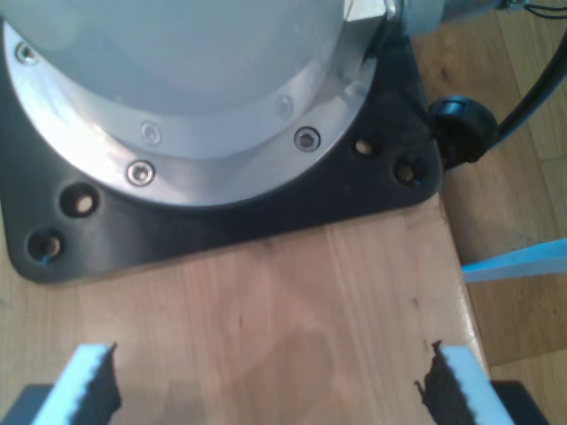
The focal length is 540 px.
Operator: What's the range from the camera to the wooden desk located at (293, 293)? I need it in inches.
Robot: 7.3 in.
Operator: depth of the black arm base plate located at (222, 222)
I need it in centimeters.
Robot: 16.8 cm.
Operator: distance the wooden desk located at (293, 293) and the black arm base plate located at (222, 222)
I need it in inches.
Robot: 1.4 in.
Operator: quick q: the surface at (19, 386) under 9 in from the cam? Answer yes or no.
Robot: Yes.
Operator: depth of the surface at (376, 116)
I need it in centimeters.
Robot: 17.4 cm.
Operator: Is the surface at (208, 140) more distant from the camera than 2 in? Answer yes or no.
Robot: Yes.
